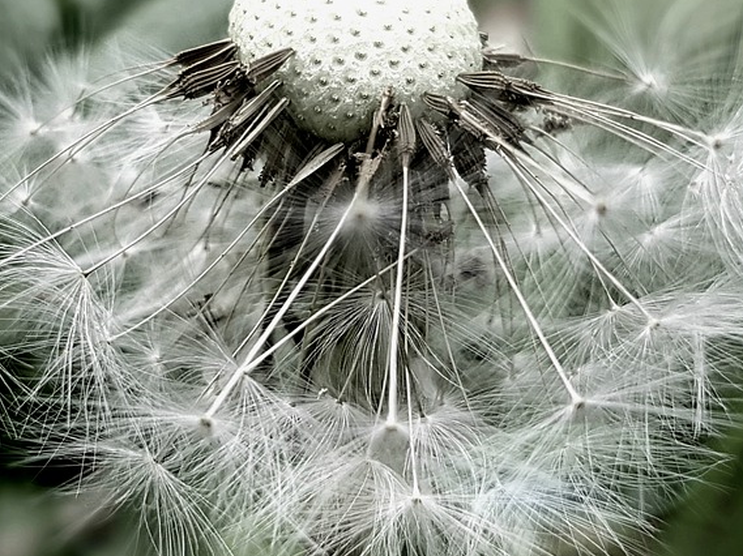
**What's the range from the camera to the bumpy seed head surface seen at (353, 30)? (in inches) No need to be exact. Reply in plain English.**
Estimated at 2 inches.

